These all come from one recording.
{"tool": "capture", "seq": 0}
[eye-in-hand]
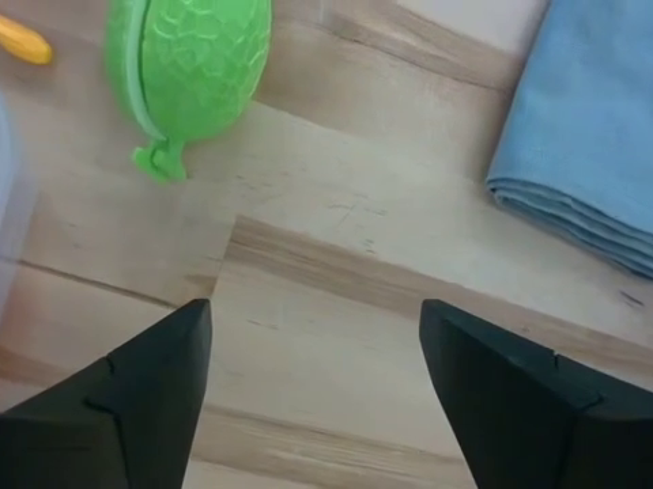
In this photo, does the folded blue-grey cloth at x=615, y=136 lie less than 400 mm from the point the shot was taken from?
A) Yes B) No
A)

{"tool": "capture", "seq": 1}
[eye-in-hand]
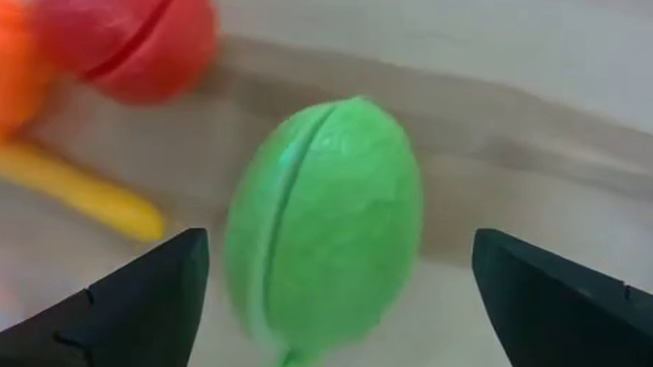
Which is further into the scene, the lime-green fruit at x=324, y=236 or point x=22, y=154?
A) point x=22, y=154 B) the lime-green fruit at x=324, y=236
A)

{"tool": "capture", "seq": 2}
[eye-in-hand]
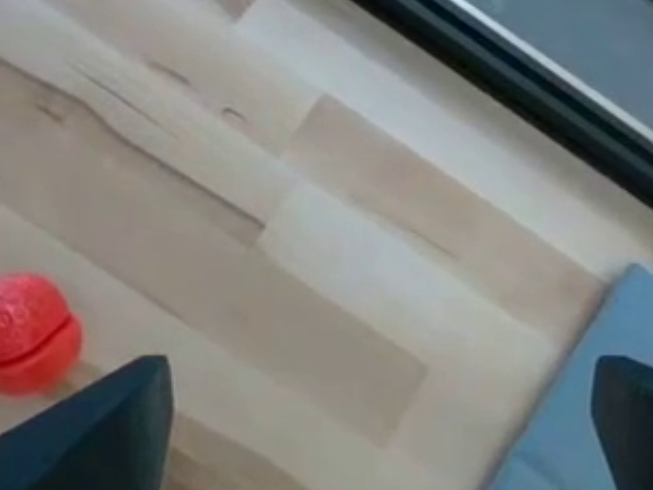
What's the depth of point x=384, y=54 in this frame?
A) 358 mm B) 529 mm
A)

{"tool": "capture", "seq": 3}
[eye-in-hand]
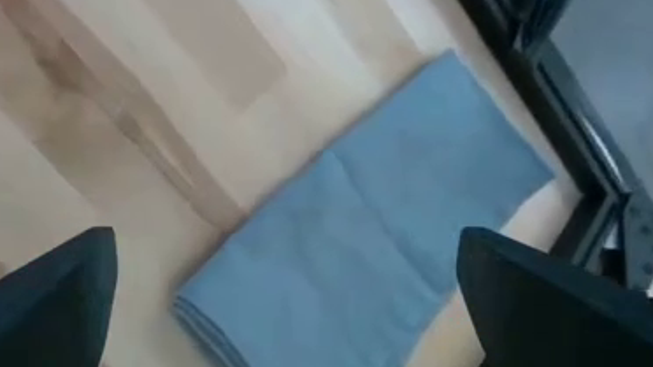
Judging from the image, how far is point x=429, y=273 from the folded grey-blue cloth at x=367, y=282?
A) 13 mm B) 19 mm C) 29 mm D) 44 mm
D)

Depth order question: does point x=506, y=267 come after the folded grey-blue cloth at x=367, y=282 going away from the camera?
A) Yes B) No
B)

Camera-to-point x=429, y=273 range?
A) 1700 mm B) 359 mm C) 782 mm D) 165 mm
B)

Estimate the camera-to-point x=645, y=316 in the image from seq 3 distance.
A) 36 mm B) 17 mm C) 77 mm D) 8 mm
C)

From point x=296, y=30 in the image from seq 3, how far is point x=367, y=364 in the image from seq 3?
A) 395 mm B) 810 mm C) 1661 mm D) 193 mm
D)

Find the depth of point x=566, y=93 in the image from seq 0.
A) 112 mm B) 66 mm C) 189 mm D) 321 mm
C)

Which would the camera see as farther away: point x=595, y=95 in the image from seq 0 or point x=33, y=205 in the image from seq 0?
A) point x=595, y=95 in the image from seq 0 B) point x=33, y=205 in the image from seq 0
A)

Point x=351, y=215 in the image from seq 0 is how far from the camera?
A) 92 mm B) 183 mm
B)

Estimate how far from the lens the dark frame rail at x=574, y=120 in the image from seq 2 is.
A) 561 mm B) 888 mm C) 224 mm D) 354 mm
D)

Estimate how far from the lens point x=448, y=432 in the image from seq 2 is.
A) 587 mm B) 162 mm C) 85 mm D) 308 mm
D)

